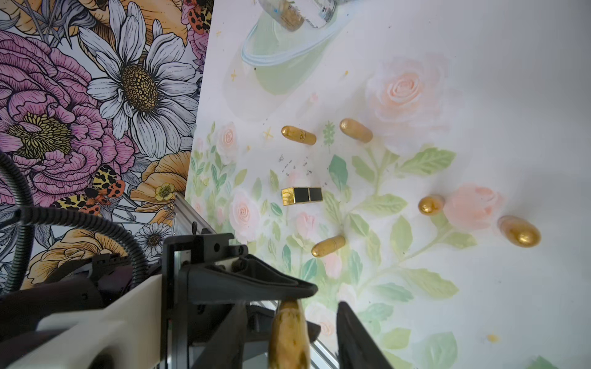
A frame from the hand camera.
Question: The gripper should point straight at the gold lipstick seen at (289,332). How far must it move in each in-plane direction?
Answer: The move is 1 mm left and 13 mm down.

